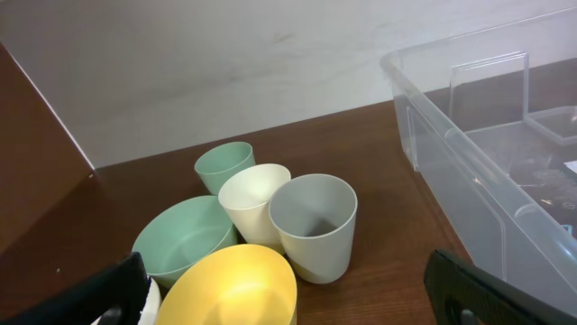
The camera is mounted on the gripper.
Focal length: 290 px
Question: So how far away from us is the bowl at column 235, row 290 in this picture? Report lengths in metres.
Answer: 0.290 metres

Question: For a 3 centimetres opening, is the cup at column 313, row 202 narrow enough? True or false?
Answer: false

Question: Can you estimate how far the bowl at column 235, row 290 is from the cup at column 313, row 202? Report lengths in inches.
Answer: 4.6 inches

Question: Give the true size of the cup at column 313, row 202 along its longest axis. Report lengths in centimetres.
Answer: 9.6 centimetres

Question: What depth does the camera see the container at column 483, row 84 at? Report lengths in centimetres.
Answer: 40.6 centimetres

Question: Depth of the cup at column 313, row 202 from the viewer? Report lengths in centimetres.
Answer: 28.9 centimetres

